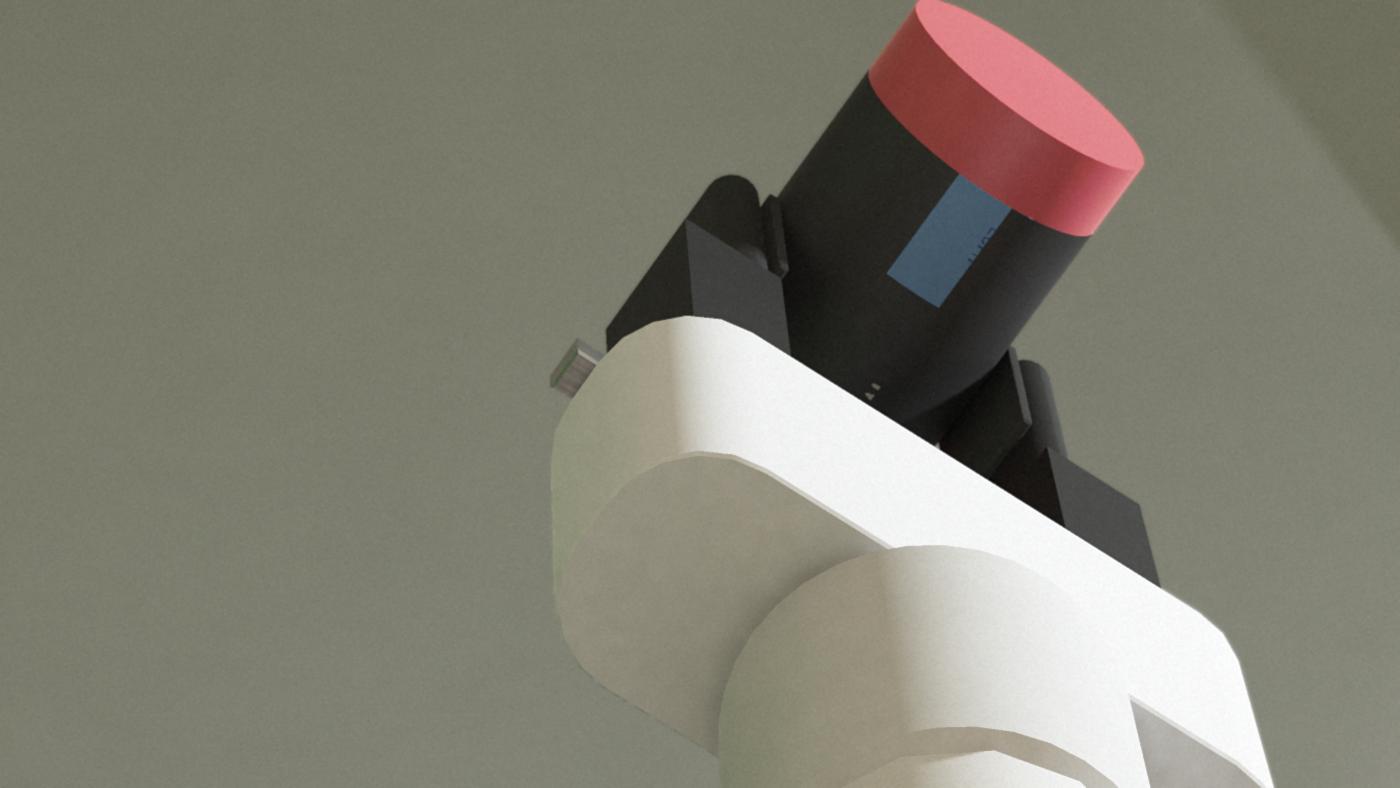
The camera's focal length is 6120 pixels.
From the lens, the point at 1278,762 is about 2.54 metres away.
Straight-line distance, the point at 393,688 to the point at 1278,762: 0.37 metres.
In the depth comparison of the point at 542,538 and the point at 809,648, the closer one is the point at 809,648.
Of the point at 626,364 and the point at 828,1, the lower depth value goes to the point at 626,364.
